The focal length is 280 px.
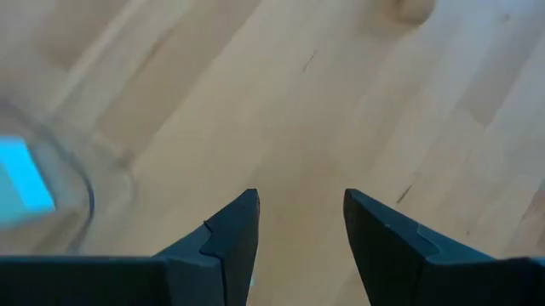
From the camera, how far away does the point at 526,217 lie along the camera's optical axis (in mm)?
318

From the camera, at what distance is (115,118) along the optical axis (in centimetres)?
24.8

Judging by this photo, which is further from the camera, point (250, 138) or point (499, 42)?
point (499, 42)

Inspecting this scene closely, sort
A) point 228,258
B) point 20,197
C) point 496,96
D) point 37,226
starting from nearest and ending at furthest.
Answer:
1. point 228,258
2. point 20,197
3. point 37,226
4. point 496,96

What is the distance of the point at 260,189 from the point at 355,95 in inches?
5.51

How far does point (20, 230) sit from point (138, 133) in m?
0.12

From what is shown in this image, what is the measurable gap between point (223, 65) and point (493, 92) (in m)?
0.31

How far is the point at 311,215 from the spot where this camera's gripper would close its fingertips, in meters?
0.17

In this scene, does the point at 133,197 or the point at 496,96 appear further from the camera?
the point at 496,96

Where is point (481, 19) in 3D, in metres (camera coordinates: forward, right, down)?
(0.324, 0.246, -0.163)

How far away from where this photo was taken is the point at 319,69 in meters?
0.28

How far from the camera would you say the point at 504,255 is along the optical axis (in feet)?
1.01

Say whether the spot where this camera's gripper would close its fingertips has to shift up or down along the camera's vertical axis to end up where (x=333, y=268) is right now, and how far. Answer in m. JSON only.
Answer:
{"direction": "down", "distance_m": 0.092}

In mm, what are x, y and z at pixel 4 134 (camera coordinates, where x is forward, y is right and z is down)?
(231, -228, -18)

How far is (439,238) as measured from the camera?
6.8 centimetres

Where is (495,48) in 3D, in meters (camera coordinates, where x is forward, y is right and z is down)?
(0.325, 0.263, -0.130)

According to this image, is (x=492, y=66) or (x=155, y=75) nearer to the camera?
(x=155, y=75)

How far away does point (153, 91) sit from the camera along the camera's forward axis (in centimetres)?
25.6

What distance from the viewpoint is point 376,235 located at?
0.08m

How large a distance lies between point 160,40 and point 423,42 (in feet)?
0.92

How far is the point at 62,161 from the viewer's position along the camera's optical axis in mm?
238

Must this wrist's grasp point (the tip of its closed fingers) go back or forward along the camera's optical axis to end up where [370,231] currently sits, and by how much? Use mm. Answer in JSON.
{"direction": "back", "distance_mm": 28}

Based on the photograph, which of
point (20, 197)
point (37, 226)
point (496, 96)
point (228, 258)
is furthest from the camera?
point (496, 96)

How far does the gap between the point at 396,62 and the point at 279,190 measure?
0.626 feet

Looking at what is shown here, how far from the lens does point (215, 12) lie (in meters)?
0.27

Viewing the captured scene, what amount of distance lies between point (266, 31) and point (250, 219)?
0.24 meters

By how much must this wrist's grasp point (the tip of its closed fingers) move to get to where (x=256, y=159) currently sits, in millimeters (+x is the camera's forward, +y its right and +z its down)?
(158, -28, -16)
